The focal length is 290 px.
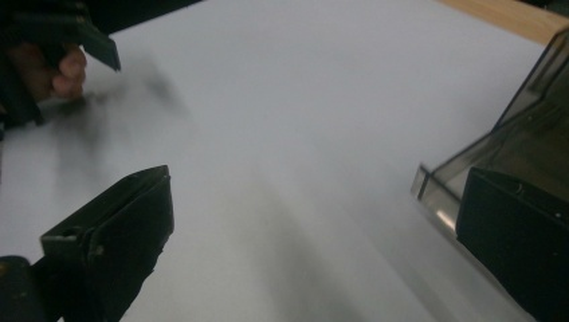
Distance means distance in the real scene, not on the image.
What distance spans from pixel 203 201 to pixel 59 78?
0.598 feet

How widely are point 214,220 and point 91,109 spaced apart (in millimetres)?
207

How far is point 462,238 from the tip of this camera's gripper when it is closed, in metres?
0.053

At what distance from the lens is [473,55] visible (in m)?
0.279

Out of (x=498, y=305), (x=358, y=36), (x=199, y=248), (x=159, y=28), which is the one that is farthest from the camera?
(x=159, y=28)

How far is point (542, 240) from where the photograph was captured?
0.208 feet

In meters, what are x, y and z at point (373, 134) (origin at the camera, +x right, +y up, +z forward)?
(0.074, 0.022, 0.239)

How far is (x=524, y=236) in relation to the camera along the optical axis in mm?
67

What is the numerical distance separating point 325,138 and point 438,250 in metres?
0.115

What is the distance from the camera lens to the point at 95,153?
0.268m

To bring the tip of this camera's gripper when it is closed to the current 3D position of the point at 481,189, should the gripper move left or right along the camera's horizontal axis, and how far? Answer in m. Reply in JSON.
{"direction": "right", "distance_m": 0.044}

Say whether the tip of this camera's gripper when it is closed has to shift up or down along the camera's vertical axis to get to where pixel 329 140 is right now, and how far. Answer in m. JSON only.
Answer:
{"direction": "up", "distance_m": 0.026}

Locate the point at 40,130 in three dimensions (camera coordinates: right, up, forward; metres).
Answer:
(-0.251, 0.032, 0.299)

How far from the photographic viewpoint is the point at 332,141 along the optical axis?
24.0cm

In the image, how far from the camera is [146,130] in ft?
0.909

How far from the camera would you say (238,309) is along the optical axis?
0.570ft

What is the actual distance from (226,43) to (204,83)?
0.245 feet

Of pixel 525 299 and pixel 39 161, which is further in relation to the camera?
pixel 39 161

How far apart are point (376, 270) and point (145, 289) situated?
0.147m

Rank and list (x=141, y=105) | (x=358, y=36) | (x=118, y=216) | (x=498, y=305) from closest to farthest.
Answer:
(x=118, y=216)
(x=498, y=305)
(x=141, y=105)
(x=358, y=36)

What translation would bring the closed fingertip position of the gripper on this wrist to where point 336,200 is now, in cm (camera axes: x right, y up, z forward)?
(2.9, -1.9, 9.6)

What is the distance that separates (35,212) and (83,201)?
0.041 metres

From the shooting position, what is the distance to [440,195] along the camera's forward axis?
14.1cm

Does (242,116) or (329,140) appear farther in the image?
(242,116)

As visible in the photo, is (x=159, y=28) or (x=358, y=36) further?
(x=159, y=28)

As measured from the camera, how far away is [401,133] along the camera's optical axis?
0.772ft

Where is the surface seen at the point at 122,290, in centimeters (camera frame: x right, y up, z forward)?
(-3.6, -2.9, 6.5)
